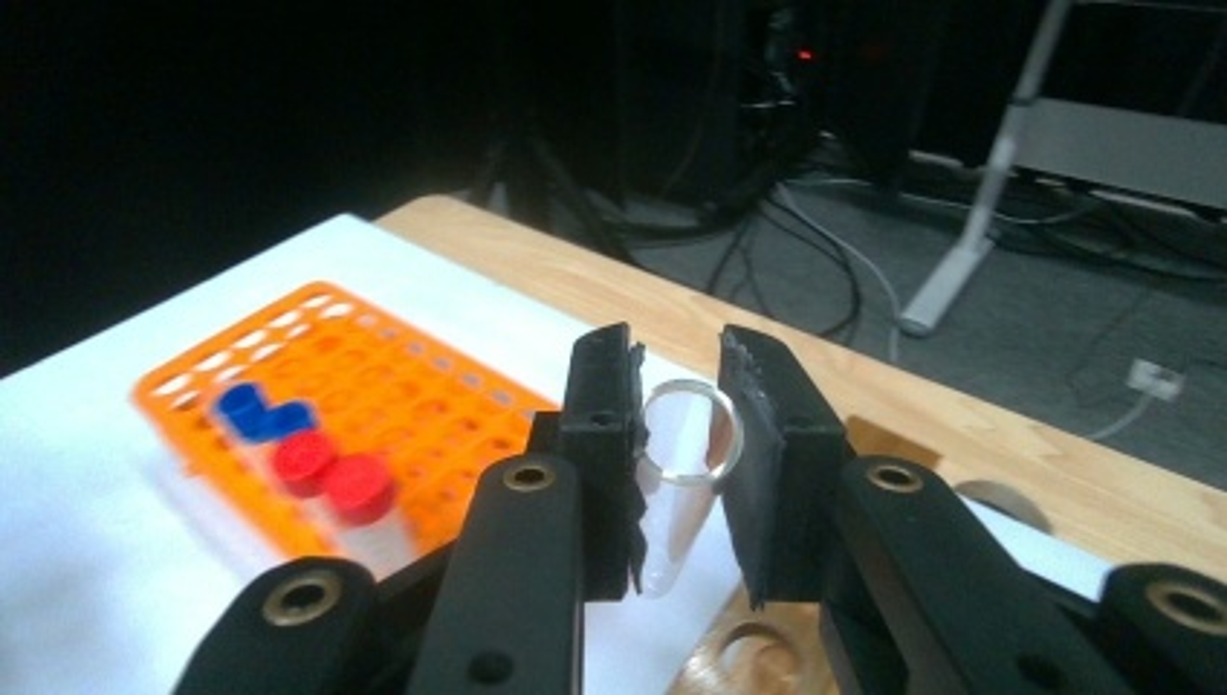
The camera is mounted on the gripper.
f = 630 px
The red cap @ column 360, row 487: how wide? Measured across, the red cap @ column 360, row 487 comes to 0.8 inches.
